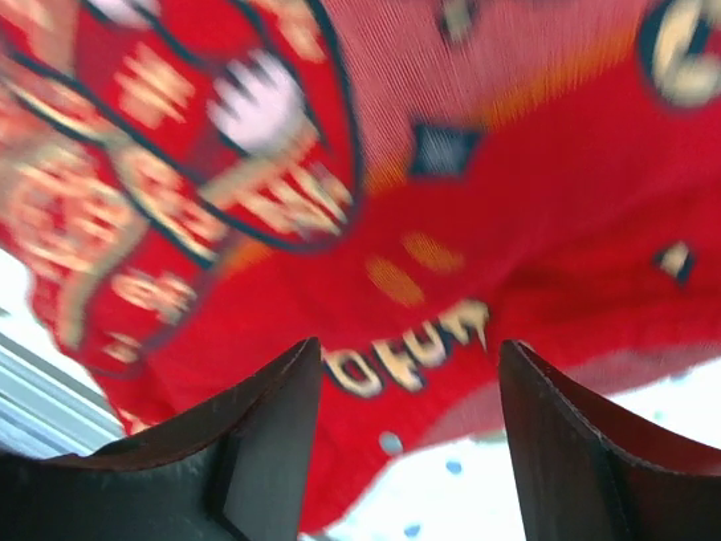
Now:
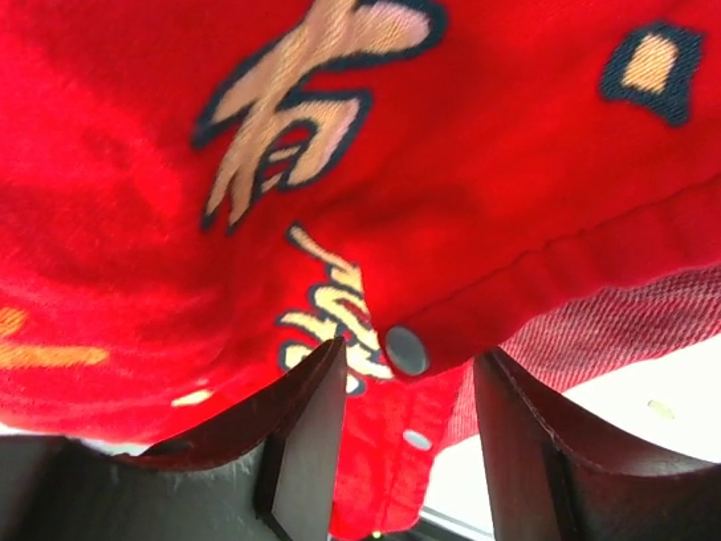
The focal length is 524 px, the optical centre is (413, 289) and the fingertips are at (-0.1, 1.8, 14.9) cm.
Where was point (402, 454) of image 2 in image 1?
[366, 457]
